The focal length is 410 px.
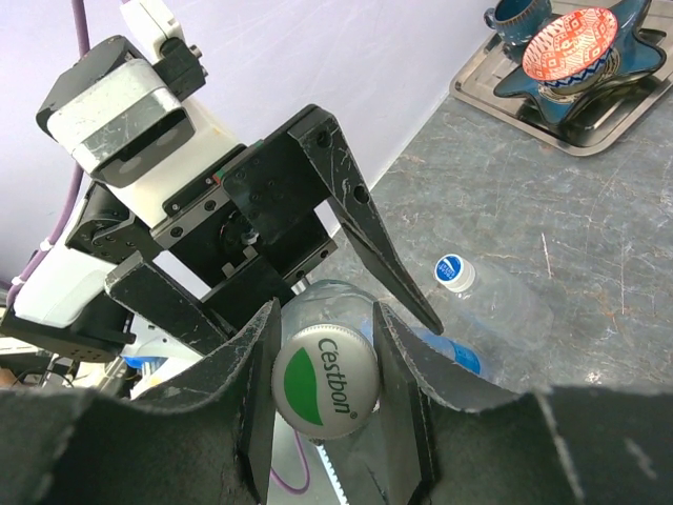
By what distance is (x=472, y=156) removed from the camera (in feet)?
2.248

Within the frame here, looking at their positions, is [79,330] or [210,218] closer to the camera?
[210,218]

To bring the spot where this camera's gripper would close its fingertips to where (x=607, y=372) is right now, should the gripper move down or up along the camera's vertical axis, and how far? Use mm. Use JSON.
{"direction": "down", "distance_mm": 107}

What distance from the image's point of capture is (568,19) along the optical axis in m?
0.587

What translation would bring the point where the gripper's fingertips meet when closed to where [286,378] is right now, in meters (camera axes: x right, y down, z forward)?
(-0.012, 0.016, -0.028)

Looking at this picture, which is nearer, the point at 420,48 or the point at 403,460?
the point at 403,460

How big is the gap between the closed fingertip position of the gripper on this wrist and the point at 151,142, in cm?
9.8

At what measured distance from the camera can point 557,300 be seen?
500 mm

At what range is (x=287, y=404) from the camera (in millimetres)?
122

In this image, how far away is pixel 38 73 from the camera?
57.9 cm

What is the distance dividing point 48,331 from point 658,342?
2.076 ft

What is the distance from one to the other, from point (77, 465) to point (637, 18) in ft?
2.405

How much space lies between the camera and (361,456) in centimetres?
59.3

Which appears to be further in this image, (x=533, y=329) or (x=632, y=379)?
(x=533, y=329)

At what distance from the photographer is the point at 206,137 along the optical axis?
193 mm

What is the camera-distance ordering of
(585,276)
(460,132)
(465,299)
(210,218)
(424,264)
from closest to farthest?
1. (210,218)
2. (465,299)
3. (585,276)
4. (424,264)
5. (460,132)

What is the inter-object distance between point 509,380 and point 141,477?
1.739ft

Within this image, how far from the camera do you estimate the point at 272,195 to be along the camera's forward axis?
205 millimetres

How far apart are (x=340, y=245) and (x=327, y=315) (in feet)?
2.185

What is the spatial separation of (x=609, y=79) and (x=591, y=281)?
27.6cm

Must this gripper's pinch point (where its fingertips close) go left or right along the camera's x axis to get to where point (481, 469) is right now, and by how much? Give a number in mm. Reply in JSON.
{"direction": "right", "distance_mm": 20}

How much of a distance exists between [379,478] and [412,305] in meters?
0.455

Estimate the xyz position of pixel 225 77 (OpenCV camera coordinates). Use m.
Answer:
(-0.181, -0.293, 0.681)

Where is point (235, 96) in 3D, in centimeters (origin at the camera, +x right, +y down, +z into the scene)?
(-17.0, -26.9, 70.1)

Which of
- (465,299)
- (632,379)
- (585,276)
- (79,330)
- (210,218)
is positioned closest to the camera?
(210,218)

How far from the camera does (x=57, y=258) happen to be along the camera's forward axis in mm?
360

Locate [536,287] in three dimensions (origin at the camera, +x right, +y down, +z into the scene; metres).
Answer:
(0.260, 0.044, 0.525)
